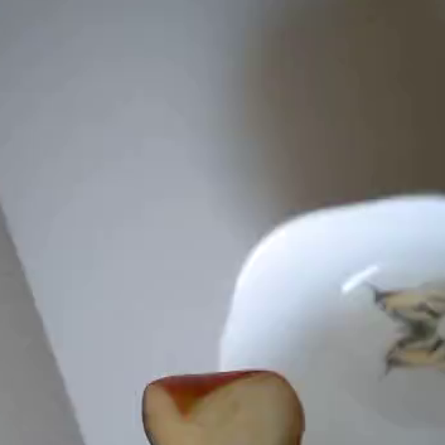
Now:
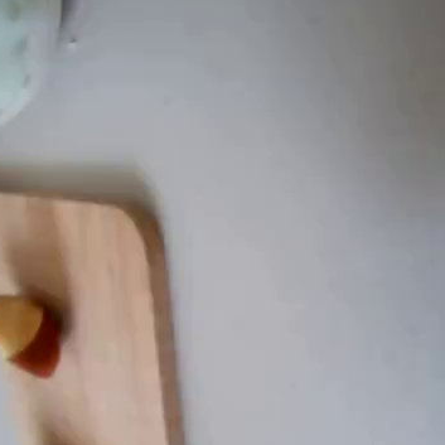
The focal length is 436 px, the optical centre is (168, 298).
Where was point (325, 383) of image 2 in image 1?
out of view
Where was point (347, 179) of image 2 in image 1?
out of view
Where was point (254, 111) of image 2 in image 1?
out of view
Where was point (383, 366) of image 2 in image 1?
out of view
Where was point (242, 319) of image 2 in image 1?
out of view
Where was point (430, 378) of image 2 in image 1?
out of view
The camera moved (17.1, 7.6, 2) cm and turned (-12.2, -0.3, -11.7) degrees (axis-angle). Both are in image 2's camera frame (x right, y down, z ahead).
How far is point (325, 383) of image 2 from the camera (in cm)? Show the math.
Same point in image 1: out of view, so can't triangulate
Estimated depth ~ 13.4 cm
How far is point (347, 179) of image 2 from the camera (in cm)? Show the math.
Same point in image 1: out of view, so can't triangulate
Estimated depth ~ 10.9 cm
